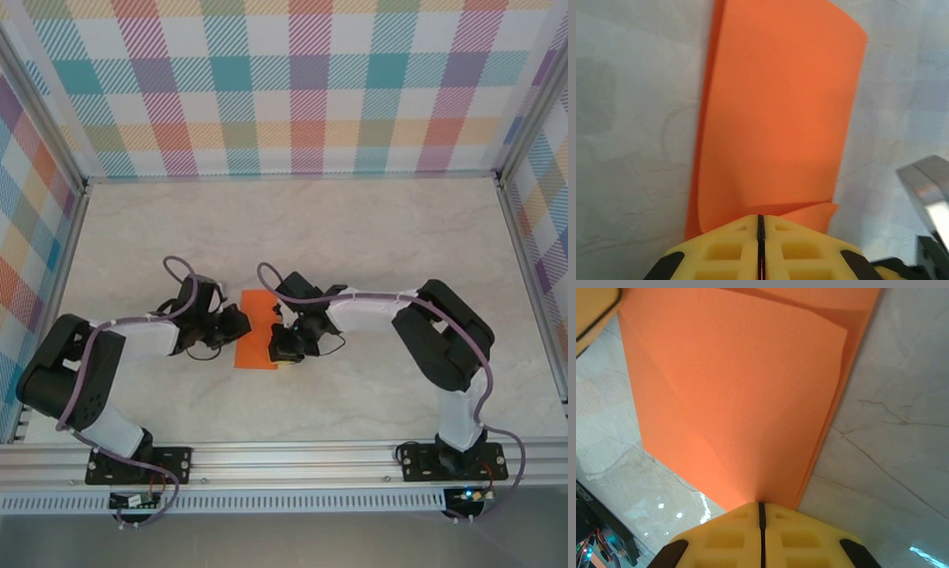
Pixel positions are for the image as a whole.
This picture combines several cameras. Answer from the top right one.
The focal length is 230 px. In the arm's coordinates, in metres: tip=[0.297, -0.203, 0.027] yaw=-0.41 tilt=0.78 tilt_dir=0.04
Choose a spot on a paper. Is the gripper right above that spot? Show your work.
Paper: pixel (780, 105)
Spot straight below the gripper: (742, 217)
Error right in the picture ~ 0.021 m
Error up in the picture ~ 0.049 m
Picture right, in the arm's axes = (cos(yaw), sin(yaw)) = (cos(-0.41), sin(-0.41)) = (0.917, -0.399)
Picture up, in the arm's axes = (-sin(yaw), cos(yaw)) = (0.399, 0.917)
Move = error right * picture right + error up * picture up = 0.021 * (0.917, -0.399) + 0.049 * (0.399, 0.917) = (0.039, 0.037) m
New position = tip + move = (0.297, -0.203) + (0.039, 0.037) = (0.336, -0.166) m
Length of the move = sqrt(0.039**2 + 0.037**2) = 0.054 m
Lined up (within 0.02 m)? 0.054 >= 0.02, so no
